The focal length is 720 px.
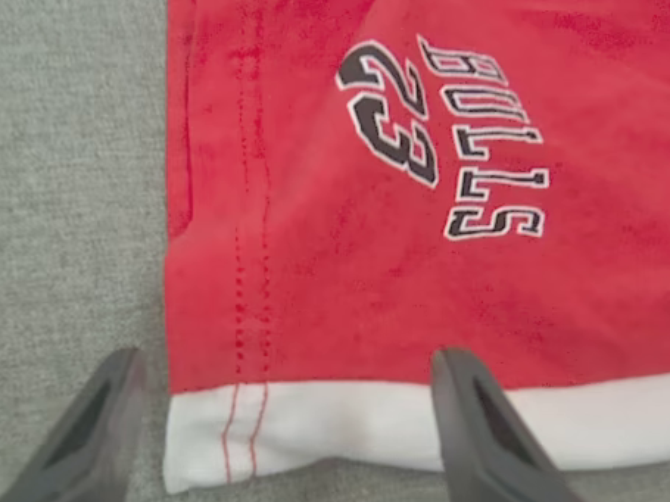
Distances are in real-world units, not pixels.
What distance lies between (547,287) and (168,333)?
0.288ft

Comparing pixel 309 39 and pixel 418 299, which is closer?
pixel 418 299

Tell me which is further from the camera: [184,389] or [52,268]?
[52,268]

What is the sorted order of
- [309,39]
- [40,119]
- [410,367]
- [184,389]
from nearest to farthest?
[184,389], [410,367], [40,119], [309,39]

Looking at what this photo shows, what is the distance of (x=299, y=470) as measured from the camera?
13.6 cm

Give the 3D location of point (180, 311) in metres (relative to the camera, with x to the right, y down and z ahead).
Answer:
(-0.027, 0.010, 0.120)

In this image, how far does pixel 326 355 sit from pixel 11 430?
0.06 meters

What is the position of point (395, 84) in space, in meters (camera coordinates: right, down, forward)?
(0.013, -0.038, 0.170)

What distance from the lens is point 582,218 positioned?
18.1 cm

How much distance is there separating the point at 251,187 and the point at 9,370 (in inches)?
2.41

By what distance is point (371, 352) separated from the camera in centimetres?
13.5

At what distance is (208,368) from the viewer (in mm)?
119

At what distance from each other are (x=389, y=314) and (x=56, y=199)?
74 millimetres

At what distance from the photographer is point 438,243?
0.537 ft

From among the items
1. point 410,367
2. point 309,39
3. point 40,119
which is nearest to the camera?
point 410,367

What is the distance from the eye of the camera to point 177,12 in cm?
18.6

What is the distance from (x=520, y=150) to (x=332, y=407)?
9.1cm

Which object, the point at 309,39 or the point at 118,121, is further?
the point at 309,39

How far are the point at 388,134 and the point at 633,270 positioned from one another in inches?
2.72

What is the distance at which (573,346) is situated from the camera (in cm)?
15.8

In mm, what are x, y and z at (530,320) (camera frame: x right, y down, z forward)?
(41, 15, 158)

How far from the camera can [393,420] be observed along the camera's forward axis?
0.13 m

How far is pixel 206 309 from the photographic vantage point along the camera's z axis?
0.12 meters
